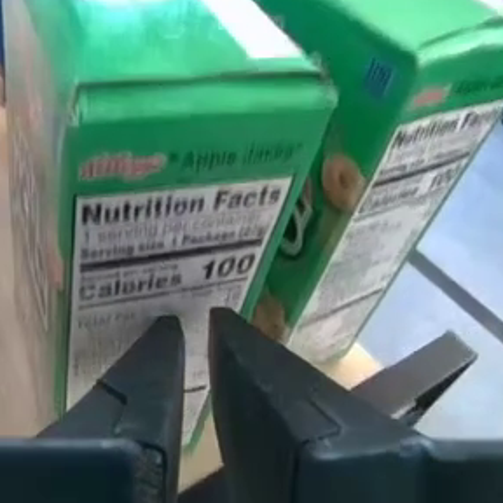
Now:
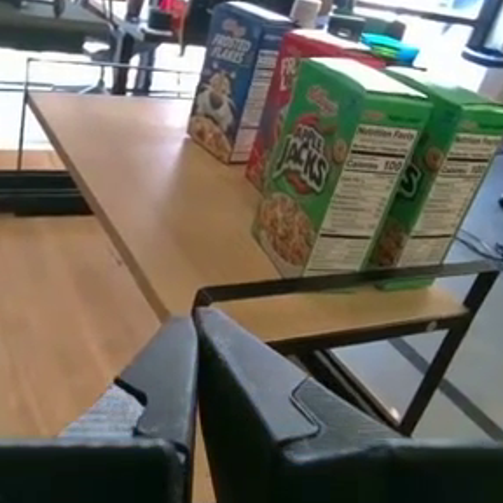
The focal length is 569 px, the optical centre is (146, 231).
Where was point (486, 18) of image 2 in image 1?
out of view
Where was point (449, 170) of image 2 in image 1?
[379, 202]
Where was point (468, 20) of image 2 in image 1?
out of view
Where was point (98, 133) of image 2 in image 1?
out of view
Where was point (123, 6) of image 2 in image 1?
out of view
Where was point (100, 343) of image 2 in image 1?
out of view
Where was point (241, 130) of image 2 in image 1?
[9, 40]
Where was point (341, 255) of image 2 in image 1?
hidden
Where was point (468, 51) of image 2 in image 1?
out of view
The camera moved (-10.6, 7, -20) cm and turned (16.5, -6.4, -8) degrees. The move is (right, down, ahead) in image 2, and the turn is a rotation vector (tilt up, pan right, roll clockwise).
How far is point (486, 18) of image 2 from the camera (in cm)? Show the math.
In image 1: out of view, so can't triangulate
Depth ≈ 462.0 cm
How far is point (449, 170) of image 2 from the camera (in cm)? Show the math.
In image 1: (379, 202)
Lens distortion: small
Corrected for the turn = (379, 202) rotated by (-16.5, 6.4, 8) degrees = (458, 412)
Parallax in y = 412 - 170 = 242 px
Pixels from centre = 412 - 231 = 181 px
Depth = (focal length * move down - pixels from centre * move ahead) / parallax = (569 * 7 - 181 * (-20)) / 242 = (3983 - (-3620)) / 242 = 7603 / 242 = 31.4 cm
